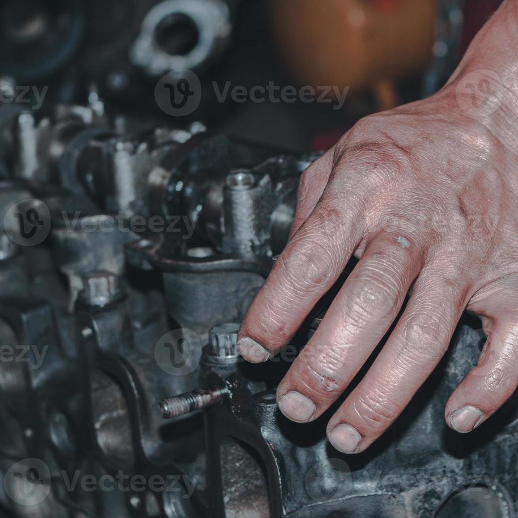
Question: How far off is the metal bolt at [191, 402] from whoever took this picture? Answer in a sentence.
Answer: The metal bolt at [191, 402] is at a depth of 0.57 m.

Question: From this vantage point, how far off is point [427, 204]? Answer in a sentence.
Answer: The picture puts point [427, 204] at a depth of 0.57 m.

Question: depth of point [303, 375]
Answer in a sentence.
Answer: In camera coordinates, point [303, 375] has a depth of 0.54 m.

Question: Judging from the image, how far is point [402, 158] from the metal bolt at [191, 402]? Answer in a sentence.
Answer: Point [402, 158] and the metal bolt at [191, 402] sit about 0.14 m from each other.

